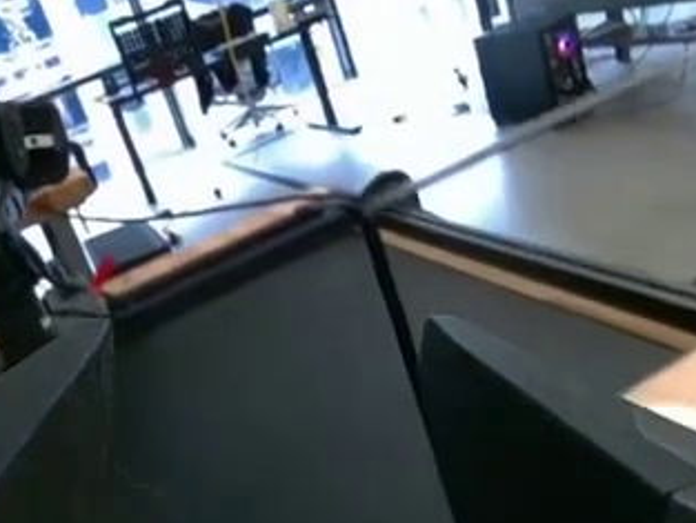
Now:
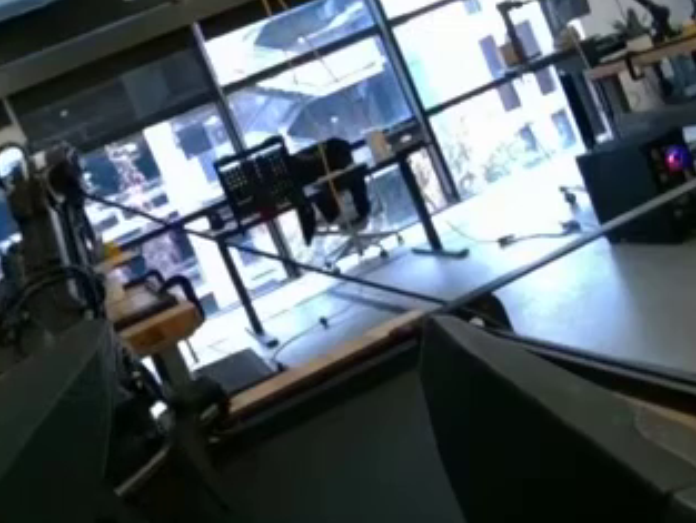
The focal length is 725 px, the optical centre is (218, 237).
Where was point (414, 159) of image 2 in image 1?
[316, 30]
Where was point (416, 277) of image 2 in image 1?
[311, 151]
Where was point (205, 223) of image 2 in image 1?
[99, 88]
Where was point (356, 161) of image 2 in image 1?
[258, 29]
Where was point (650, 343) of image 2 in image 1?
[526, 223]
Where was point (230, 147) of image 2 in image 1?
[127, 8]
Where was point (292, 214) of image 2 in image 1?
[190, 82]
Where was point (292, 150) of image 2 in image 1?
[192, 14]
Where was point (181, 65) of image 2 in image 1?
out of view
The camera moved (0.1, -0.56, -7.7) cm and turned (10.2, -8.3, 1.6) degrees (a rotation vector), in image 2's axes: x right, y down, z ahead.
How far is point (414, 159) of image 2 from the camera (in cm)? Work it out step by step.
In image 1: (316, 30)
Lens distortion: small
Without the rotation = (316, 30) rotated by (-10.2, 8.3, -1.6) degrees = (417, 156)
Shift in x = 417 - 414 = 3 px, too small to triangulate
Estimated depth ≈ 491.4 cm
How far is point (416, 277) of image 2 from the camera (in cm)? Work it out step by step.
In image 1: (311, 151)
Lens distortion: small
Without the rotation = (311, 151) rotated by (-10.2, 8.3, -1.6) degrees = (419, 276)
Shift in x = 419 - 416 = 3 px, too small to triangulate
Estimated depth ≈ 445.8 cm
